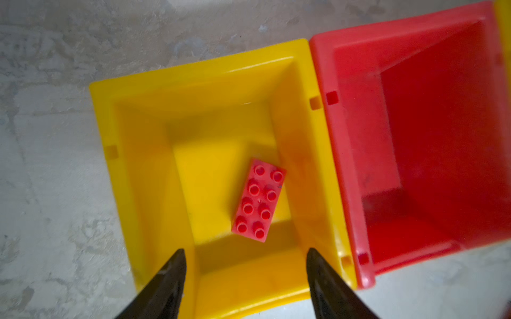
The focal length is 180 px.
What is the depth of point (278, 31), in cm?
17.0
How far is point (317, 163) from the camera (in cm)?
10.4
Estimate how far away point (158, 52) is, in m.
0.164
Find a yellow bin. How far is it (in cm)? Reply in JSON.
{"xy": [187, 121], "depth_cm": 16.7}
